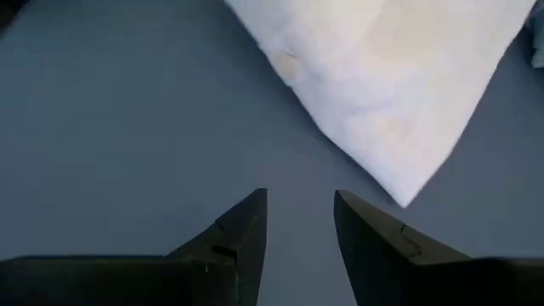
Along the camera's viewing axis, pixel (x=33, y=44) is 157 mm out.
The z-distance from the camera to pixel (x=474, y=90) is 239 mm.
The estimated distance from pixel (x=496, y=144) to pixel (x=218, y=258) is 289 mm.
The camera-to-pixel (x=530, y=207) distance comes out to 240 mm.
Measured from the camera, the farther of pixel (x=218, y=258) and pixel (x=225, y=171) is pixel (x=225, y=171).
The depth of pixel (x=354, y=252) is 84 mm.
